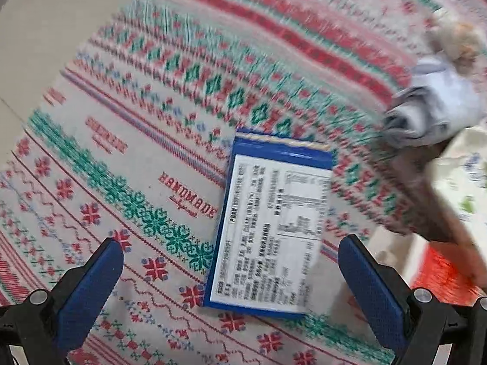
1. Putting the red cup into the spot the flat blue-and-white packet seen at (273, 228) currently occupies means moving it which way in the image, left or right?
left
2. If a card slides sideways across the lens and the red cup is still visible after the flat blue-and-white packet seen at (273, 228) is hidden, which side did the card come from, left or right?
left
